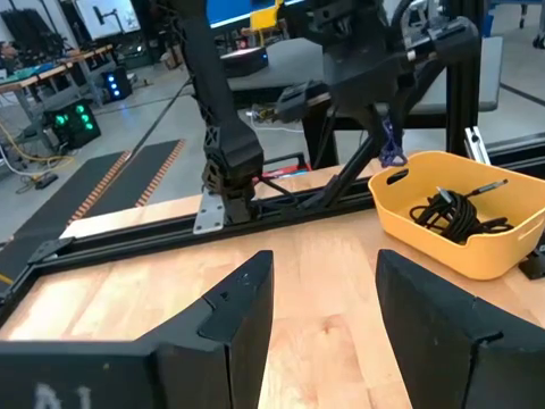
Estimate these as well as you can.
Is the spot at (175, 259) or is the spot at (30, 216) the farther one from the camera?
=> The spot at (30, 216)
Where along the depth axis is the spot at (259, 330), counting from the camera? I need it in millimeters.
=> About 84 millimetres
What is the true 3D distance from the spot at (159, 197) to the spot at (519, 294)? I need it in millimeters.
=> About 2676 millimetres
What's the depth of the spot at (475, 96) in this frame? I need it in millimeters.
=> About 509 millimetres
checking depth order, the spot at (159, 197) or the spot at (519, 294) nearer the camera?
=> The spot at (519, 294)
